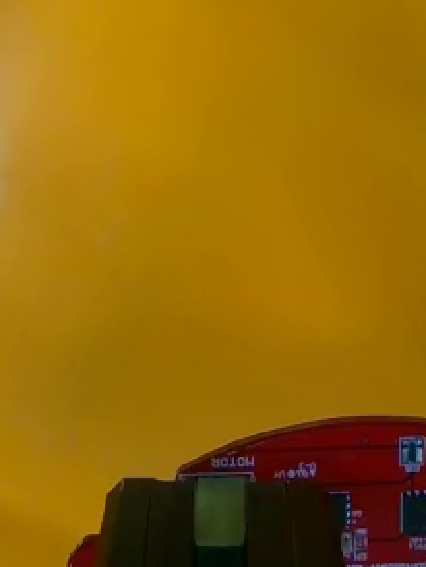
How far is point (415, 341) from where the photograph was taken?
0.554ft

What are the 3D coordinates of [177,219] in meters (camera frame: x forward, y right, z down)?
(0.154, -0.007, -0.013)

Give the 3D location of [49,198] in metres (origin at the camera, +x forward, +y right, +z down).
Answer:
(0.153, -0.033, -0.017)

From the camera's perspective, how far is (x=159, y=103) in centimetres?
13.9

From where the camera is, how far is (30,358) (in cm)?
17.9

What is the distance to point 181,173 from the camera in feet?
0.485

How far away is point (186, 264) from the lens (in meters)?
0.160

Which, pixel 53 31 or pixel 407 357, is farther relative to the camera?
pixel 407 357

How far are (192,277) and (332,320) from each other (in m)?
0.031

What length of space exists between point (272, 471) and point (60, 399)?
0.072 m

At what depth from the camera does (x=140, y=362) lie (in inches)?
6.98

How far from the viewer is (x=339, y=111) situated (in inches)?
5.42

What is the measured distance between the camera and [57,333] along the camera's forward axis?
17.4 centimetres

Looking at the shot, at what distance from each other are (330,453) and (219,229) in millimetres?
50

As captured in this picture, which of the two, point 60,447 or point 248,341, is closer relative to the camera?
point 248,341

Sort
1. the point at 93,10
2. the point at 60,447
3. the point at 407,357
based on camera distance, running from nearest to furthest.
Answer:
the point at 93,10
the point at 407,357
the point at 60,447

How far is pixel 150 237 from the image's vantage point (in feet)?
0.515

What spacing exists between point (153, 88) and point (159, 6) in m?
0.016

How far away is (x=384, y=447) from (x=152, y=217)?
6.2cm

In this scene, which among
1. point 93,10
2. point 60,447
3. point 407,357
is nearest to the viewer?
point 93,10

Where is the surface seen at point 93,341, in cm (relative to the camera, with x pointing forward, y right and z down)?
(17.5, -2.6, 1.2)

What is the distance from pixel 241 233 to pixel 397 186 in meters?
0.033

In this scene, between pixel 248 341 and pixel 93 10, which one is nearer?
pixel 93 10
